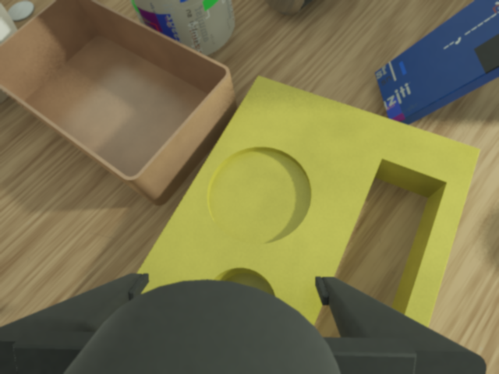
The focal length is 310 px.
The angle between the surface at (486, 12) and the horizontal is 49°.
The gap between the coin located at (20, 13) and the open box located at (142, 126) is 3 inches.
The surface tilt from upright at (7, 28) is 7°.
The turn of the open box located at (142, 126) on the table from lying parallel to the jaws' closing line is 35°.
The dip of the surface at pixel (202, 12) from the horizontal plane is 90°.
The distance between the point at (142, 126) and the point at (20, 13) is 7 inches.
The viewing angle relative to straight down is 23°.
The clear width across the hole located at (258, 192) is 2 inches.
